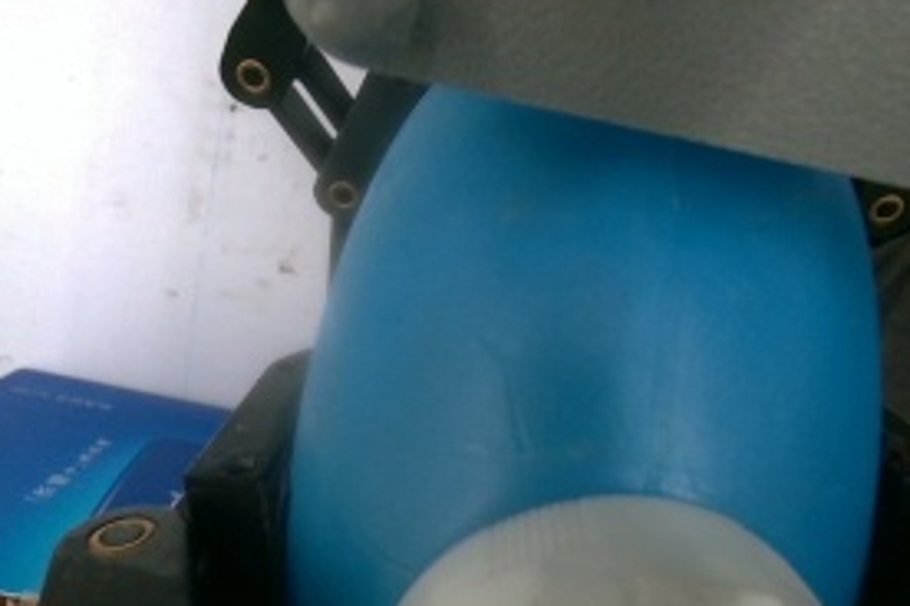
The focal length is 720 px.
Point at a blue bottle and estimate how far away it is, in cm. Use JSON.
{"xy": [601, 330], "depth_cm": 6.9}
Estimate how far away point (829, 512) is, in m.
0.073
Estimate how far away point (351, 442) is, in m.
0.075
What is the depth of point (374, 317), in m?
0.076
